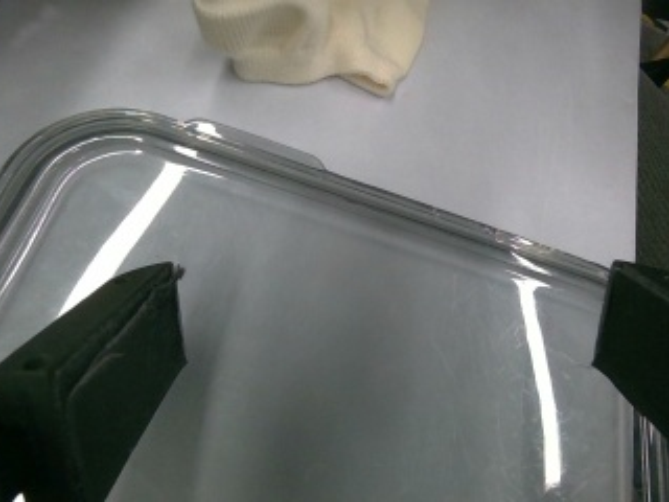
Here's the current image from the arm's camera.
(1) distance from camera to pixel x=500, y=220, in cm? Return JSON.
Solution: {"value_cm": 15.3}
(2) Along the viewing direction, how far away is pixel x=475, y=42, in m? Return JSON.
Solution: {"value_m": 0.181}
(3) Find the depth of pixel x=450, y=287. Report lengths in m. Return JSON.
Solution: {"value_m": 0.139}
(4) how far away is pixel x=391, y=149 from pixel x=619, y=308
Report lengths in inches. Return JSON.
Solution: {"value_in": 3.5}
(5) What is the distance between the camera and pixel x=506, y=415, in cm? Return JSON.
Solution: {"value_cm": 12.9}
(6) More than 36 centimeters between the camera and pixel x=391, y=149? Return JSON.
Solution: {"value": false}
